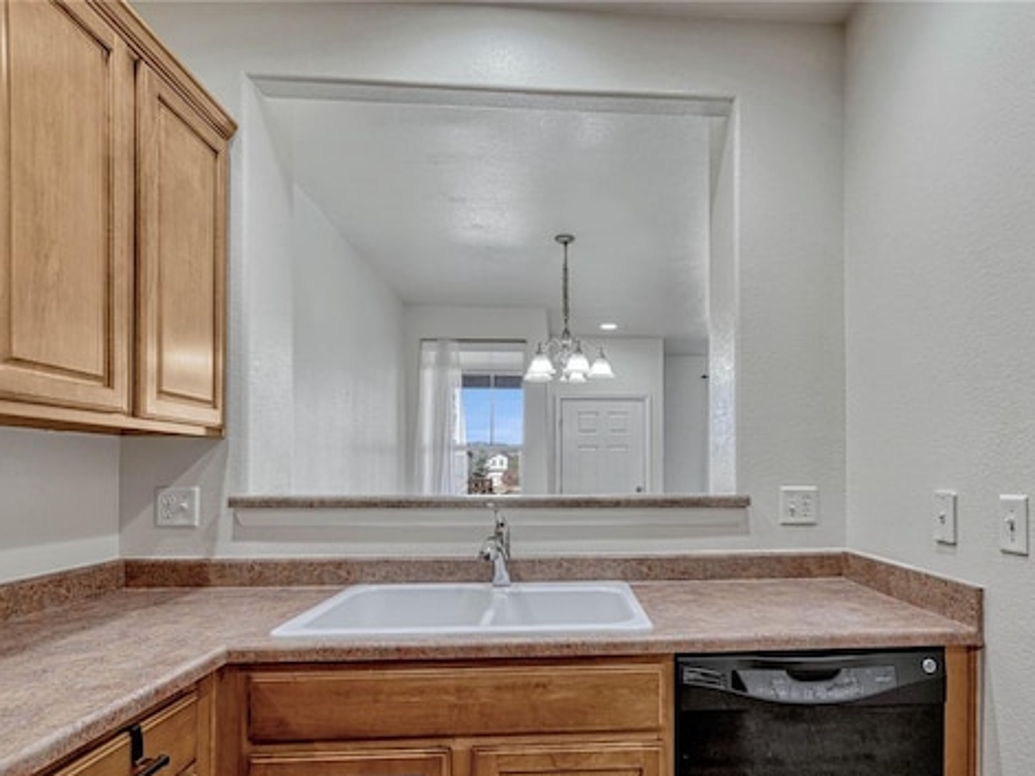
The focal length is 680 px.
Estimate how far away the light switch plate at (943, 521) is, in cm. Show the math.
Endpoints: (945, 490), (945, 546)
Actual span ≈ 12.3 cm
Span in pixels = 546 − 490 = 56 px
Distance = focal length × actual span / span in pixels = 680 × 12.3 / 56 = 149.4 cm
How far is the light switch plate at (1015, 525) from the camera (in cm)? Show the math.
Endpoints: (1015, 494), (1015, 556)
Actual span ≈ 11.5 cm
Span in pixels = 556 − 494 = 62 px
Distance = focal length × actual span / span in pixels = 680 × 11.5 / 62 = 126.1 cm
